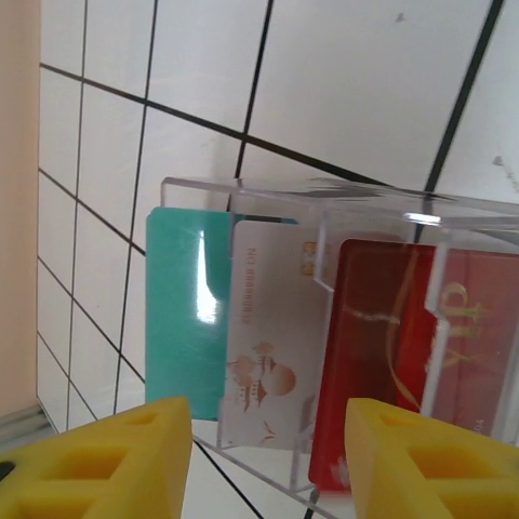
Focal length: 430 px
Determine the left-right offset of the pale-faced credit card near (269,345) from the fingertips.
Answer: Right 1mm.
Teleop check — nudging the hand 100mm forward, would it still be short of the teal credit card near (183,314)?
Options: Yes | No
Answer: No
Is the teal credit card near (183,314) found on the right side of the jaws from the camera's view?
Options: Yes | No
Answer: No
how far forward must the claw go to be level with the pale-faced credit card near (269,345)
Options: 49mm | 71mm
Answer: 49mm
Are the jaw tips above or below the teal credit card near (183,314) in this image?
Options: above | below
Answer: below
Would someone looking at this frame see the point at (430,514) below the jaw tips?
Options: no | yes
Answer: yes
